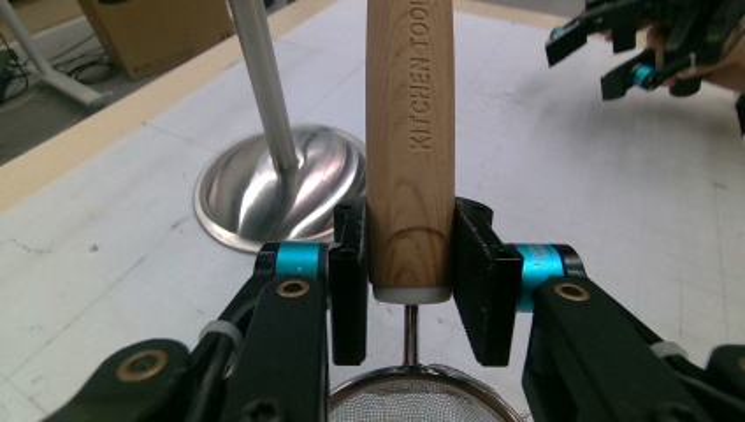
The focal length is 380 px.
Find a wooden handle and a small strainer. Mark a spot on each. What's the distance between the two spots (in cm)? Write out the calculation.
Wooden handle: at (410, 141), depth ~ 8.4 cm
Small strainer: at (412, 391), depth ~ 9.7 cm
Offset across the image ~ 6.1 cm
Depth offset = 9.7 - 8.4 = 1.3 cm
Total distance = sqrt(offset across the image**2 + depth offset**2) = sqrt(6.1**2 + 1.3**2) = 6.2 cm
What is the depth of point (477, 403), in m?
0.10
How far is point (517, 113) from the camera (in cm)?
37.7
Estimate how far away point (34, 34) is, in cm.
188.8
